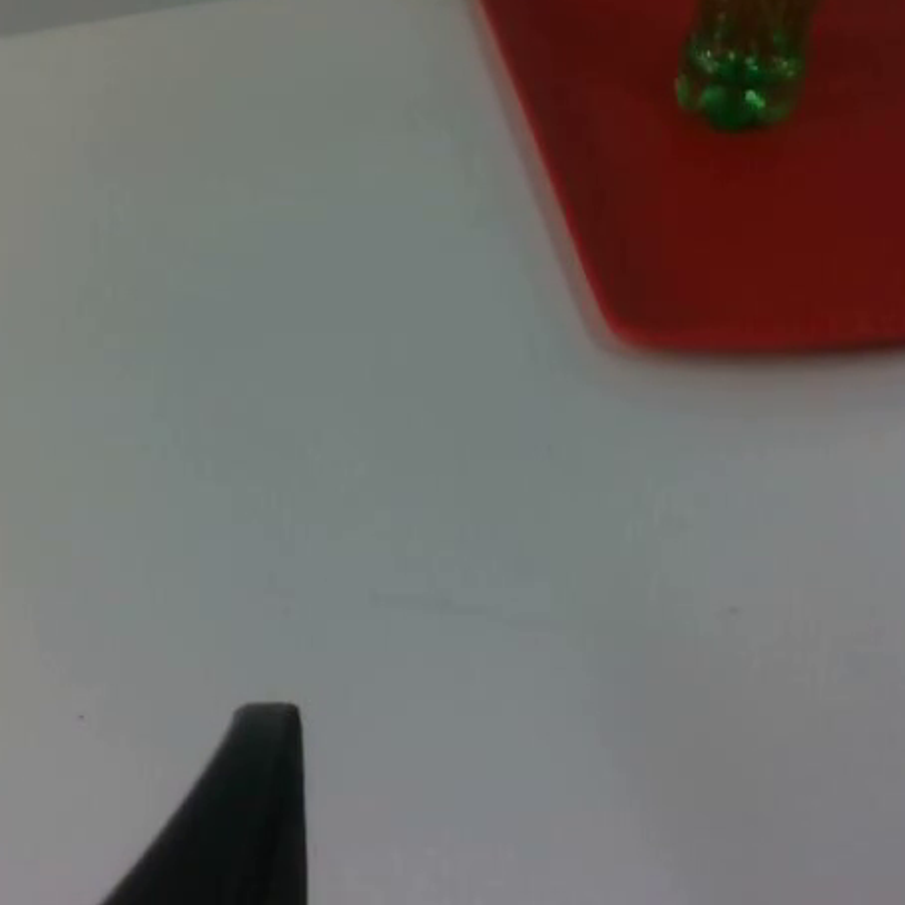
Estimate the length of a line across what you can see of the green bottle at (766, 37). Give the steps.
Physical span ≈ 5.2 cm
Endpoints: (697, 23), (804, 46)
Apparent span = √((804 - 697)² + (46 - 23)²) = 109 px
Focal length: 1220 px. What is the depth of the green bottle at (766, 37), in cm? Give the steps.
Depth = focal length · physical span / apparent span = 1220 · 5.2 / 109 = 58.2 cm
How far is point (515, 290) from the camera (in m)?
0.558
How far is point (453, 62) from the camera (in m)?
0.674
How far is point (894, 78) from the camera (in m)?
0.643
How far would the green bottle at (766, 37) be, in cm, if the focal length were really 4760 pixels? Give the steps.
Depth = focal length · physical span / apparent span = 4760 · 5.2 / 109 = 227.1 cm
